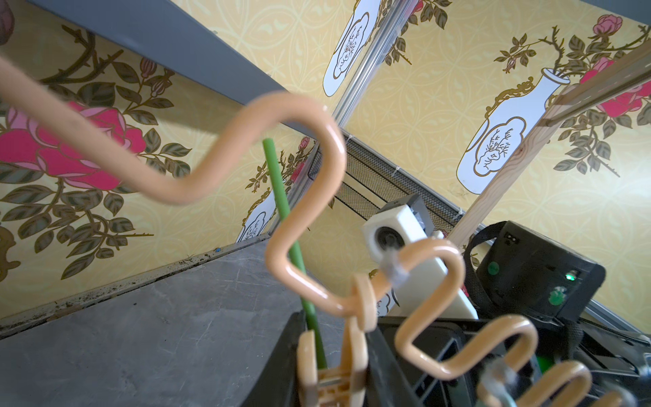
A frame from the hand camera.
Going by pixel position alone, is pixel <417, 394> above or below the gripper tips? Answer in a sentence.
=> Pixel <417, 394> appears below the gripper tips in the frame.
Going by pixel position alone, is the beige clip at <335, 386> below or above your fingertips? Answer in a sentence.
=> The beige clip at <335, 386> appears below the fingertips in the picture.
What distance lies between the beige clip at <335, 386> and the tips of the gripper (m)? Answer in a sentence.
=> From the end effector fingertips to the beige clip at <335, 386> it is 0.024 m.
